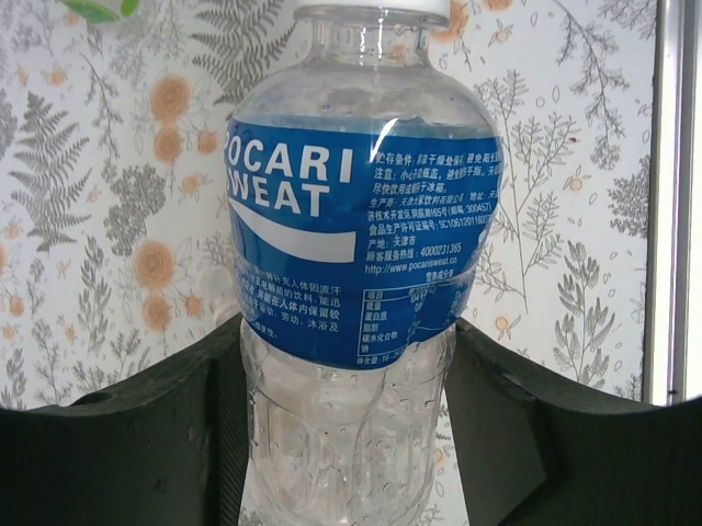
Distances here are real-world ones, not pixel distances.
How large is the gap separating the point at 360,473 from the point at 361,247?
67mm

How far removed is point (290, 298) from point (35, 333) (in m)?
0.44

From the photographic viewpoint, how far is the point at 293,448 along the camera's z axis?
0.359 feet

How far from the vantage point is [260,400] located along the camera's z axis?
0.11m

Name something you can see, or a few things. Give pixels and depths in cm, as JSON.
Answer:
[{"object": "bottle", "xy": [362, 241], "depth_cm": 7.6}]

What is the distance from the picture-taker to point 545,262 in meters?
0.29

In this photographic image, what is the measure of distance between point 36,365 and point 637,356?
1.661ft

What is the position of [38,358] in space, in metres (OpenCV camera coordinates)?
(-0.295, 0.091, 0.407)

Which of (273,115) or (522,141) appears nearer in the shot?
(273,115)

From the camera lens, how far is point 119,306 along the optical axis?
38.4 cm

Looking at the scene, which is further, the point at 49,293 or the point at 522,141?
the point at 49,293

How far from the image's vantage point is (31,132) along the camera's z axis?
16.35 inches

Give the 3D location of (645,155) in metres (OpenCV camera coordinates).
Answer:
(0.197, -0.072, 0.280)

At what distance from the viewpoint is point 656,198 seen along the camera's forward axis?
0.911 feet

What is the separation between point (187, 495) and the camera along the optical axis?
0.08 metres

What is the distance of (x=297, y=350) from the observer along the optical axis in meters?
0.09

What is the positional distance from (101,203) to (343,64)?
14.99 inches

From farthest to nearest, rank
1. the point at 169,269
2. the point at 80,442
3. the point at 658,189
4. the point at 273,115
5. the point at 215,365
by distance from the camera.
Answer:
the point at 169,269 > the point at 658,189 > the point at 215,365 > the point at 273,115 > the point at 80,442
